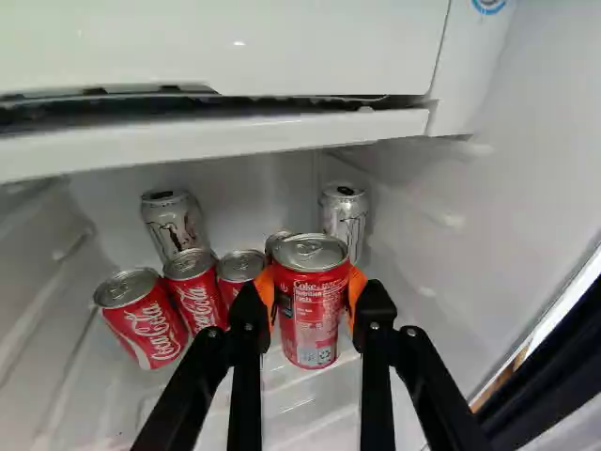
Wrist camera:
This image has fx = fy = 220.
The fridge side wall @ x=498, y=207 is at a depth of 163 mm.
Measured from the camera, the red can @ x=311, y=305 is 158 mm away.
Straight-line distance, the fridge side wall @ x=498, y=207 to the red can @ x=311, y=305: 154 mm.
